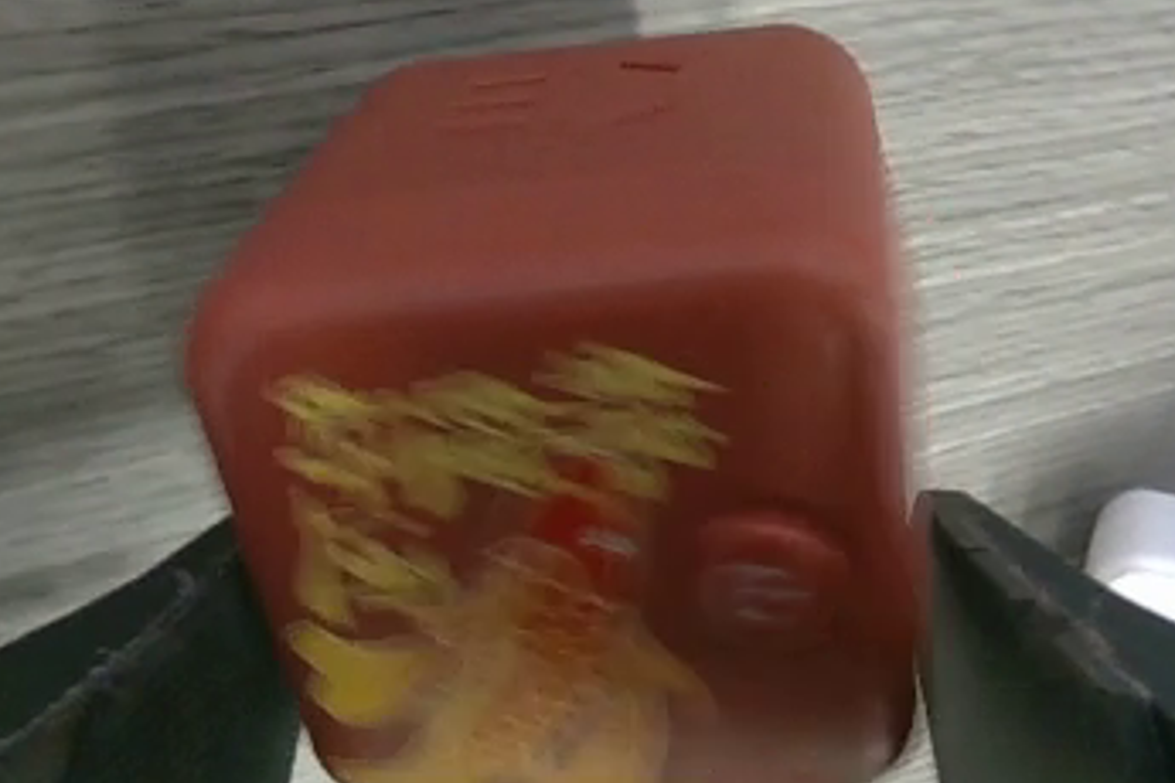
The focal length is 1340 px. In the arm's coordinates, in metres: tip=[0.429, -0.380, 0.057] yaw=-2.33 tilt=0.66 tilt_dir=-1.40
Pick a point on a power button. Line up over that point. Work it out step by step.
Power button: at (771, 570)
Where the gripper would land: (626, 504)
Error right in the picture ≈ -0.005 m (measured parallel to the ground, though from here the point appears right of the landing spot)
Error up in the picture ≈ 0.016 m (measured parallel to the ground, though from here the point appears below the landing spot)
Picture right, in the arm's axes = (cos(yaw), sin(yaw)) = (cos(-2.33), sin(-2.33)) = (-0.688, -0.725)
Picture up, in the arm's axes = (-sin(yaw), cos(yaw)) = (0.725, -0.688)
Move = error right × picture right + error up × picture up = -0.005 × (-0.688, -0.725) + 0.016 × (0.725, -0.688) = (0.015, -0.007) m
Goal = tip + move = (0.429, -0.380) + (0.015, -0.007) = (0.444, -0.387) m
Distance to move = √(0.015² + (-0.007)²) = 0.017 m
Lined up already (within 0.02 m)? 0.017 < 0.02, so yes
